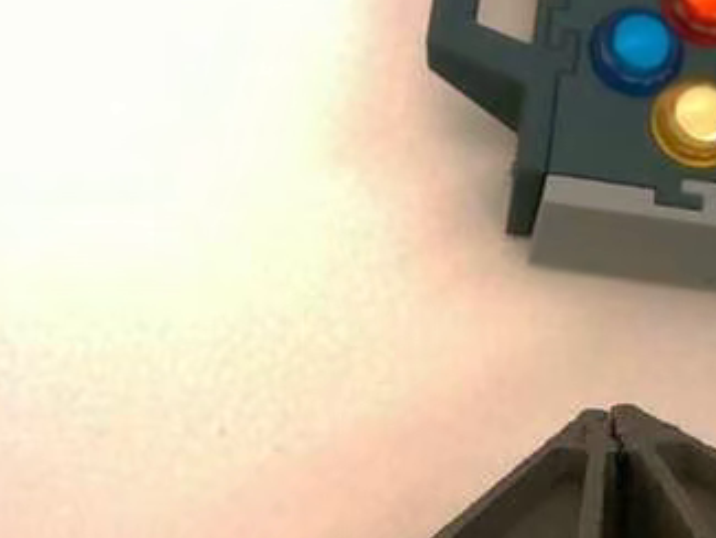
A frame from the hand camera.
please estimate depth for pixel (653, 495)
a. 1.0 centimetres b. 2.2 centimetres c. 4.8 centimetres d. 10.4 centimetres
d.
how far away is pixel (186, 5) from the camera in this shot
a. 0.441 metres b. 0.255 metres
a.
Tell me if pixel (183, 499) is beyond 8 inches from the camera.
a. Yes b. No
a.
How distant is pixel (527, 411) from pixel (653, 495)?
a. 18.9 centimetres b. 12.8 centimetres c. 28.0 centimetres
c.
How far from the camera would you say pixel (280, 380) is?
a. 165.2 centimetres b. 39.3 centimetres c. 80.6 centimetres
b.
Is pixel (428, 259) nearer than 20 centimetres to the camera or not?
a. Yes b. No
b.
